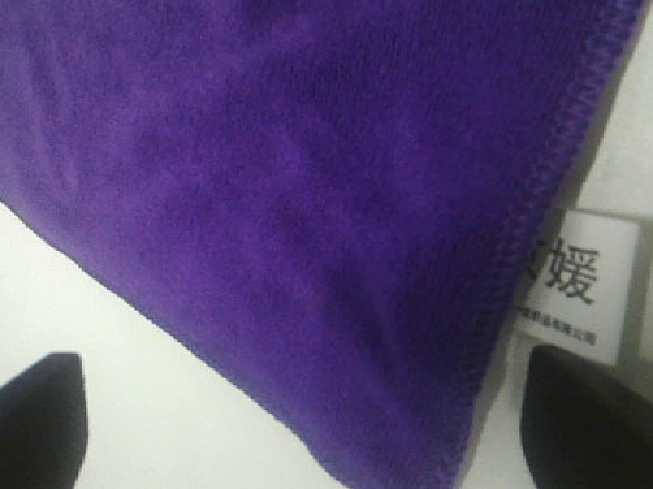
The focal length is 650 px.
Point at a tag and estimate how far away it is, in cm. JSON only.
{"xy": [580, 269], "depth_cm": 11.3}
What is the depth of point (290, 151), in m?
0.155
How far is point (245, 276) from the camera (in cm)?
17.0
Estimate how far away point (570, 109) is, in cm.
11.2
